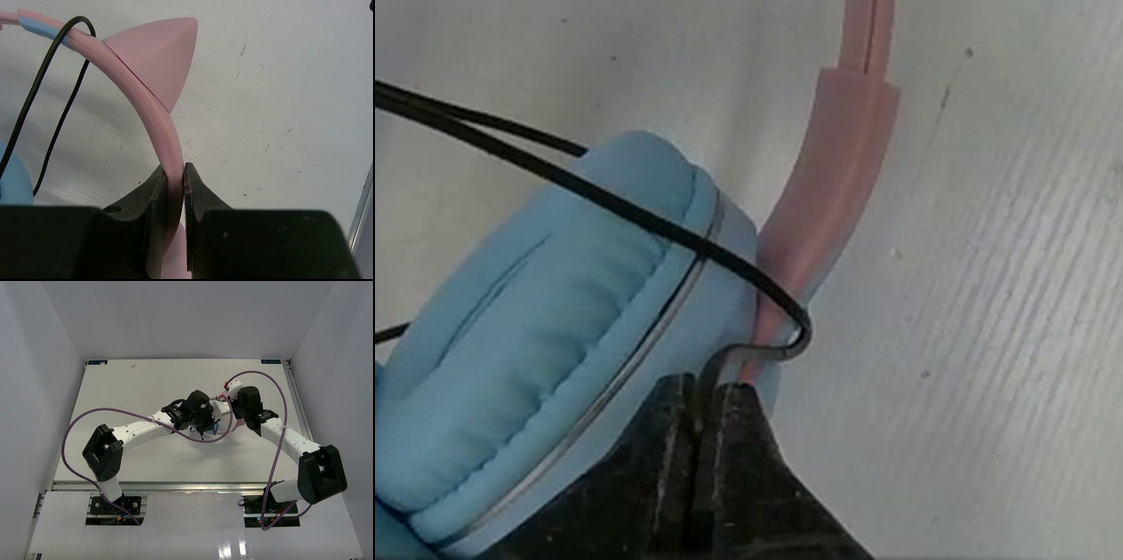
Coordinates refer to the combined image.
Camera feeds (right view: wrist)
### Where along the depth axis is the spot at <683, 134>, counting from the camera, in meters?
0.273 meters

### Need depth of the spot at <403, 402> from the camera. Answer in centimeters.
15.6 centimeters

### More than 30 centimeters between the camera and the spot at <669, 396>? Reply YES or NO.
NO

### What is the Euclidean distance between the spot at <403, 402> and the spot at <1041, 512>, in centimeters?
18.6 centimeters

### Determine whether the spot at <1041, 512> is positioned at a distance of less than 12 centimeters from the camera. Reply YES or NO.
NO

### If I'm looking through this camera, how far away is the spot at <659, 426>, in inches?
4.7 inches

